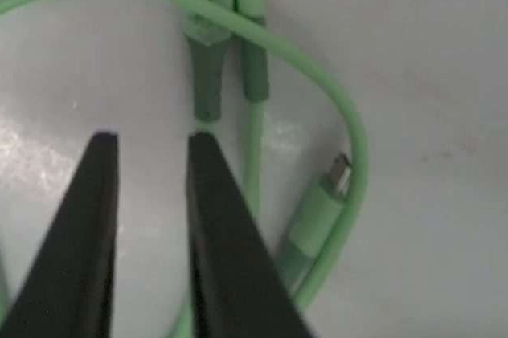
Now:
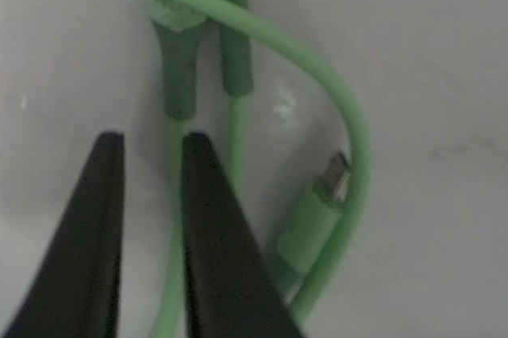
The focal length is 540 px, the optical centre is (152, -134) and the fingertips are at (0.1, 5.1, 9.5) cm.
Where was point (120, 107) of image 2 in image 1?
[157, 110]
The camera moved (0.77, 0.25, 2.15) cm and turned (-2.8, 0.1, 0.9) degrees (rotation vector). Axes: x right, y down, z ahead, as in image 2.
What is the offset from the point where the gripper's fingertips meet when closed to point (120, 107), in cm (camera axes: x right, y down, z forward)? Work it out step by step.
Match in image 1: (157, 110)
Lens distortion: small
With the camera's turn undone = (157, 110) rotated by (2.8, -0.1, -0.9) degrees = (160, 79)
Parallax in x = 160 - 120 = 40 px
Pixels from centre = 160 - 152 = 8 px
Depth = (focal length * move right - pixels from centre * move ahead) / parallax = (540 * 0.77 - 8 * 2.15) / 40 = (415.8 - 17.2) / 40 = 398.6 / 40 = 10.0 cm
Right of the camera: about -0.6 cm
Down from the camera: about 4.2 cm
From the fingertips = (right, down, depth) - fingertips = (-0.6, 4.2, 10.0) - (0.1, 5.1, 9.5) = (-0.7, -0.9, 0.5) cm
Would the fingertips close on that exact spot? maybe
